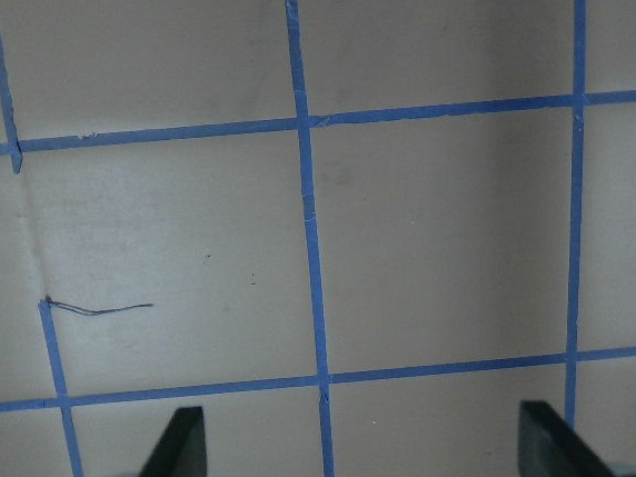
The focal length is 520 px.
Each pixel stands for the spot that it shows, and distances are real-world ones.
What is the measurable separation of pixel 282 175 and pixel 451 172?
0.15 metres

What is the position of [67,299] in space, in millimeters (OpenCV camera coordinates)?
(-228, 56, 472)

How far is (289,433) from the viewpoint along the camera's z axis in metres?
0.51

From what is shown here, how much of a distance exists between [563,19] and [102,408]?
0.54 m

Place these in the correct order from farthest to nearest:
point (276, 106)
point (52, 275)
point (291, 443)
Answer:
point (291, 443) → point (52, 275) → point (276, 106)

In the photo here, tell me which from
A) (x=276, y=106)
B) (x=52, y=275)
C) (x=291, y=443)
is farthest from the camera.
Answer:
(x=291, y=443)

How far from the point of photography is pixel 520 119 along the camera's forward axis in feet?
1.46

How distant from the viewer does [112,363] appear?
1.598ft

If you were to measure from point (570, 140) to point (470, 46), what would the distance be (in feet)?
0.40

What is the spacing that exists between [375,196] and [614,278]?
23.9cm

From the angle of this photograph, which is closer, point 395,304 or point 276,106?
point 276,106

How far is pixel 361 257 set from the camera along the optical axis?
470 millimetres

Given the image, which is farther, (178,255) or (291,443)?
(291,443)

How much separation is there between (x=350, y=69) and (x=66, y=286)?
1.042ft

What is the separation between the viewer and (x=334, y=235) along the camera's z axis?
46.5 centimetres

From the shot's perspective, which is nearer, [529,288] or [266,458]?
[529,288]

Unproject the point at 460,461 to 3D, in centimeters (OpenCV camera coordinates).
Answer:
(14.3, 22.4, 52.1)

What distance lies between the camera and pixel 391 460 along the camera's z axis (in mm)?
518

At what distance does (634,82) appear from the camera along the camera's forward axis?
0.44 m

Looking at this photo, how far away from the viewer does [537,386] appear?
1.655ft

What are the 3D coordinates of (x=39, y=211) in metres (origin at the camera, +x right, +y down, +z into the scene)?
(-0.244, -0.023, 0.453)

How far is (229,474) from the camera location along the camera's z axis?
517 mm

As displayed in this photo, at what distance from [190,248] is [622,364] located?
16.78 inches
